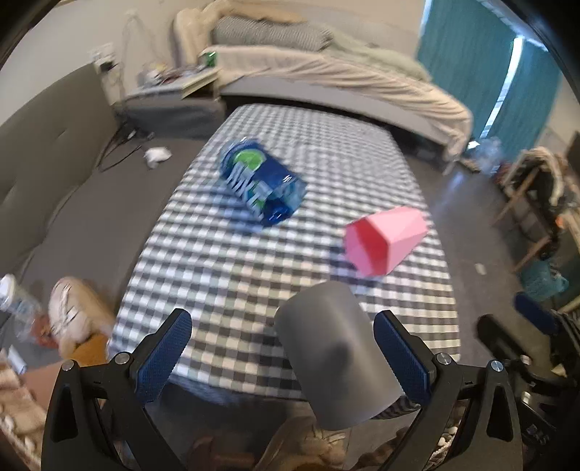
(1) Distance to the point at (x=215, y=146) exceeds distance to the checked table at (x=290, y=261) by how much? (Unit: inches)
Solution: about 4.7 inches
(2) Distance to the point at (x=290, y=228) exceeds distance to the grey cup at (x=339, y=350) by how much? (Unit: inches)
Solution: about 5.5 inches
(3) Distance to the point at (x=145, y=117) exceeds distance to the point at (x=329, y=253) by how much? (Unit: inches)
Solution: about 17.1 inches
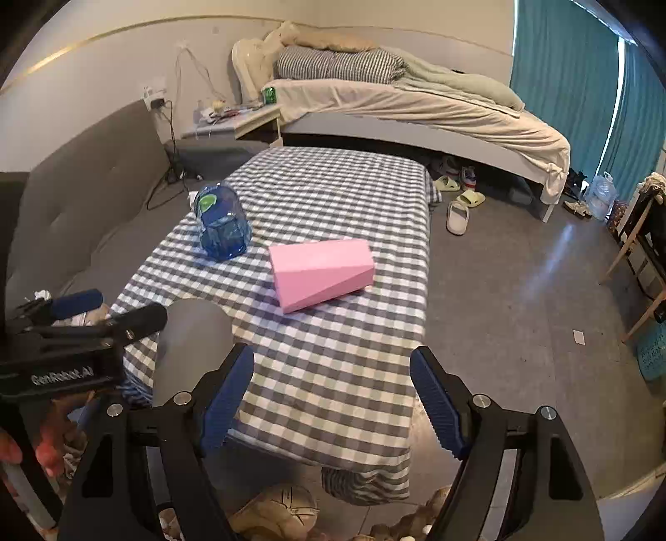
(4) Distance to the blue plastic bottle at (x=221, y=222) exceeds distance to the pink faceted cup at (x=322, y=271) by how much? (Unit: inches)
Solution: about 1.8 inches
(5) Distance to the point at (x=458, y=108) exceeds distance to the point at (x=339, y=317) by how much? (Unit: inches)
Solution: about 30.7 inches
(6) Distance to the bed at (x=416, y=107) exceeds distance to the grey cup at (x=190, y=345) by how much? (Unit: inches)
Solution: about 37.9 inches
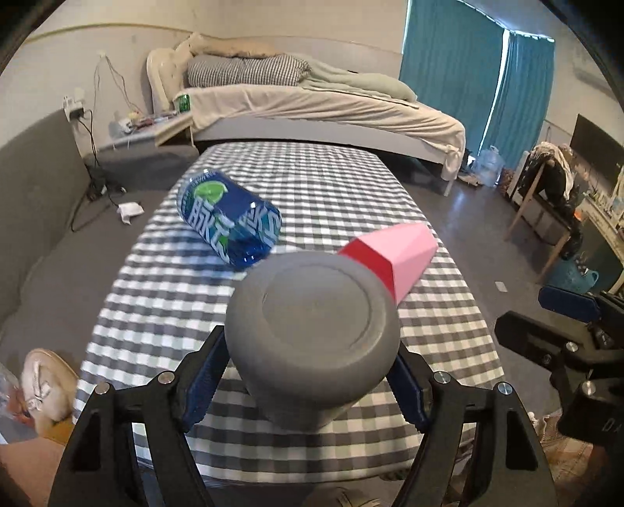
(7) Distance to the point at (x=170, y=228) exceeds distance to the grey cup at (x=312, y=328) by how much? (Unit: inches)
Solution: about 7.3 inches
(8) Distance to the point at (x=196, y=104) exceeds distance to the point at (x=247, y=144) by how much? (Unit: inches)
Solution: about 25.0 inches
(9) Distance to the point at (x=272, y=61) exceeds distance to the point at (x=490, y=344) by how much? (Unit: inches)
Solution: about 38.9 inches
